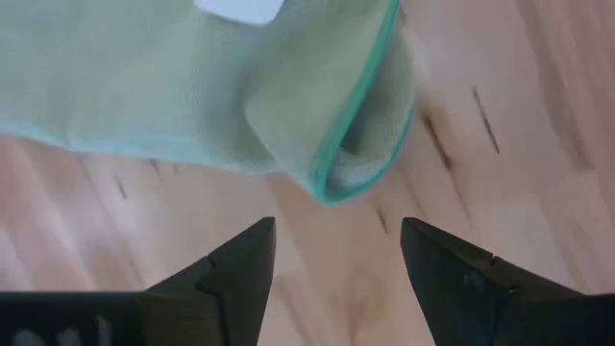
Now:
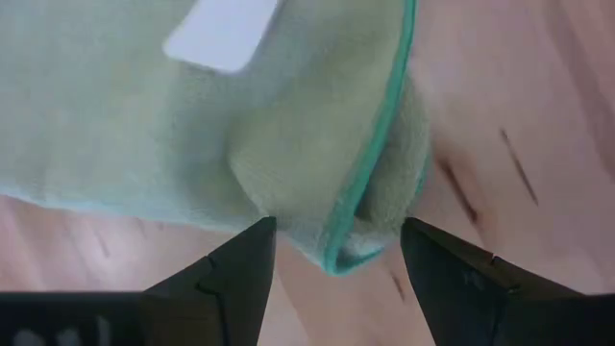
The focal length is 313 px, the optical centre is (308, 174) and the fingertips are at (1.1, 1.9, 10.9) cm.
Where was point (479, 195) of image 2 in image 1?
[453, 145]
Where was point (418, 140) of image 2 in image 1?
[405, 95]
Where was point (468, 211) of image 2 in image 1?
[443, 158]
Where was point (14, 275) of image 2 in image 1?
[34, 214]
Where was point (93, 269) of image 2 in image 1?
[111, 209]
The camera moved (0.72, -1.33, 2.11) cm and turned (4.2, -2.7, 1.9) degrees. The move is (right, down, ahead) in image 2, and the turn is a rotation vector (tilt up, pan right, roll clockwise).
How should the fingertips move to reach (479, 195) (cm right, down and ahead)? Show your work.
In image 1: (453, 145)
Lens distortion: small
With the camera's turn undone = (453, 145) rotated by (-4.2, 2.7, -1.9) degrees = (470, 162)
Disparity in y = 162 - 195 = -33 px
Pixels from centre = 162 - 174 = -12 px
Depth = (focal length * move down - pixels from centre * move ahead) / disparity = (313 * (-1.33) - (-12) * 2.11) / (-33) = (-416.29 - (-25.32)) / (-33) = -390.97 / (-33) = 11.8 cm
Right of the camera = (x - centre x) * depth / focal length = (479 - 308) * 11.8 / 313 = 6.4 cm
Down from the camera = (y - centre y) * depth / focal length = (195 - 174) * 11.8 / 313 = 0.8 cm
Offset = (right, down, depth) - fingertips = (6.4, 0.8, 11.8) - (1.1, 1.9, 10.9) = (5.3, -1.1, 0.9) cm
Between the fingers? no
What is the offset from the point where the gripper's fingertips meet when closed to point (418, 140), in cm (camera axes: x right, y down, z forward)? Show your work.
In image 1: (405, 95)
Lens distortion: small
With the camera's turn undone = (405, 95) rotated by (-4.2, 2.7, -1.9) degrees = (417, 115)
Disparity in y = 115 - 140 = -25 px
Pixels from centre = 115 - 174 = -59 px
Depth = (focal length * move down - pixels from centre * move ahead) / disparity = (313 * (-1.33) - (-59) * 2.11) / (-25) = (-416.29 - (-124.49)) / (-25) = -291.8 / (-25) = 11.7 cm
Right of the camera = (x - centre x) * depth / focal length = (418 - 308) * 11.7 / 313 = 4.1 cm
Down from the camera = (y - centre y) * depth / focal length = (140 - 174) * 11.7 / 313 = -1.3 cm
Offset = (right, down, depth) - fingertips = (4.1, -1.3, 11.7) - (1.1, 1.9, 10.9) = (3.0, -3.2, 0.8) cm
Between the fingers? no
